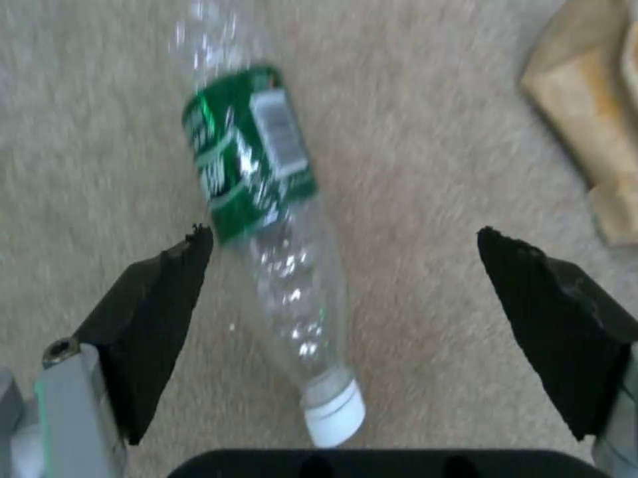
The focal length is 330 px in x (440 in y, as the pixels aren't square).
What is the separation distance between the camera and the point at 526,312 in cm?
9.9

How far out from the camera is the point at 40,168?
0.179 m

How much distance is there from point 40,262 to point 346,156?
0.184m

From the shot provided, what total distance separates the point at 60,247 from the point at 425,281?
8.74 inches

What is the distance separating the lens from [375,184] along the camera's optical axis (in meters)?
0.224

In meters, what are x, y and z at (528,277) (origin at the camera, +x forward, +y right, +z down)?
(0.098, 0.064, 0.009)

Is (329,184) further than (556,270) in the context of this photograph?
Yes

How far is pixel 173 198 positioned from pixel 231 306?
0.195 feet

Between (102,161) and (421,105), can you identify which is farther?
(421,105)

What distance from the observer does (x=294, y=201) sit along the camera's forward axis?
0.161 m

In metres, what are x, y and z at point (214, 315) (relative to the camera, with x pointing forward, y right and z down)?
(0.190, -0.062, 0.033)

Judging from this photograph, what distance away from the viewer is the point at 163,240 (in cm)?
18.9

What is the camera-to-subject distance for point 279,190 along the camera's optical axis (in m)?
0.156

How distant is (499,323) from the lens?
0.764ft

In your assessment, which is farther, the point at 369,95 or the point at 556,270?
the point at 369,95

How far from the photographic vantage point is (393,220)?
0.224 metres

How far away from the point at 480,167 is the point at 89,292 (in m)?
0.266

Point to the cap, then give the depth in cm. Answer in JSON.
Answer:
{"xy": [335, 413], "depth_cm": 16.4}
